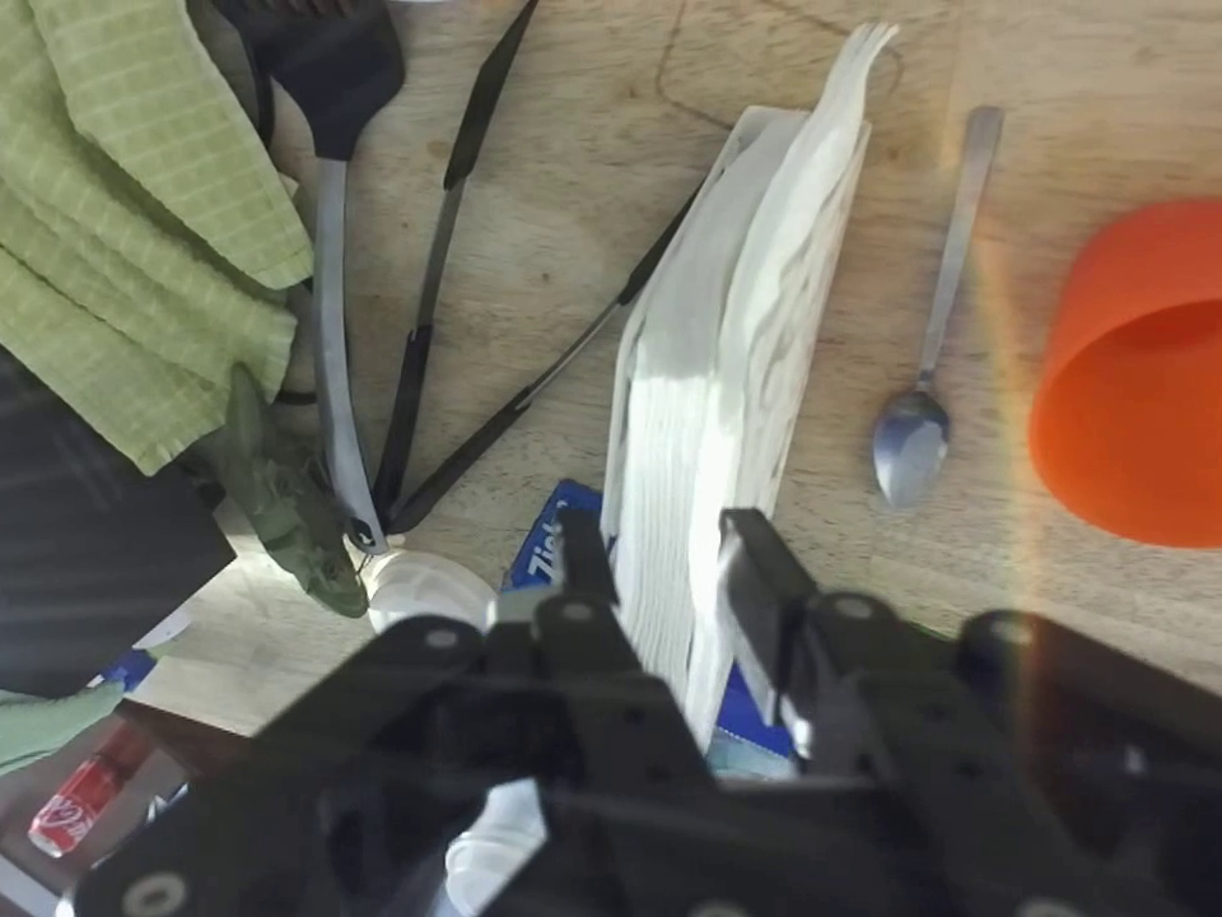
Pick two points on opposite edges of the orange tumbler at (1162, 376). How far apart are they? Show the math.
Real size ≈ 10.3 cm
Opposite edges: (1162, 201), (1162, 545)
Apparent size = 545 - 201 = 344 px
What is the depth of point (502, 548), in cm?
50.3
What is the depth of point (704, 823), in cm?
8.0
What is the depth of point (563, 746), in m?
0.097
